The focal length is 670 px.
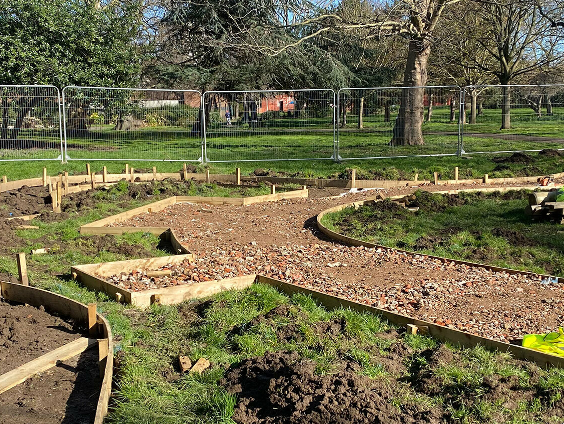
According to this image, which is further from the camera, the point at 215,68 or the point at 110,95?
the point at 215,68

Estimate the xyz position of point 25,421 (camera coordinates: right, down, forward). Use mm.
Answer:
(-1607, 1311, 4202)

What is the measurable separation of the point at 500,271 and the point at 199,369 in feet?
12.7

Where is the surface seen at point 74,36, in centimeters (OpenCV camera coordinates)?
(-656, -550, 2210)

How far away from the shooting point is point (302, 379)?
4.30 metres

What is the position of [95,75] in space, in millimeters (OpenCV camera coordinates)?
(-6013, -4350, 22430)

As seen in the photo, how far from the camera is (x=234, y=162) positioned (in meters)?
17.8

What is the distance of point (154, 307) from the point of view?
6279 mm

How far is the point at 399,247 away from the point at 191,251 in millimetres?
2653

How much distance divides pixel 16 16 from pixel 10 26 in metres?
0.42

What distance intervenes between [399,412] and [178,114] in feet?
50.9

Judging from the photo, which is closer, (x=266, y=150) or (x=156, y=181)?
(x=156, y=181)

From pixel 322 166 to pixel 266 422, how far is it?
13.1 meters

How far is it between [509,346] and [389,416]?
1.45m

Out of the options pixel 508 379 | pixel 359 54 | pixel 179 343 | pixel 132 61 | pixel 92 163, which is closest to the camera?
pixel 508 379

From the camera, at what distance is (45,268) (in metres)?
7.77

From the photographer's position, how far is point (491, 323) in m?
5.77

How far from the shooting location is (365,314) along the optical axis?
5.82m

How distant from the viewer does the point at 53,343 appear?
544 centimetres

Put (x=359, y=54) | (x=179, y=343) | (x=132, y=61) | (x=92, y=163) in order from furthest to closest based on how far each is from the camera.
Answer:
(x=359, y=54) > (x=132, y=61) > (x=92, y=163) > (x=179, y=343)

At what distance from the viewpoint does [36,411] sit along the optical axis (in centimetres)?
434

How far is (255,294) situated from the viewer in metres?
6.48

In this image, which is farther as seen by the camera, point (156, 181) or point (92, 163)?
point (92, 163)
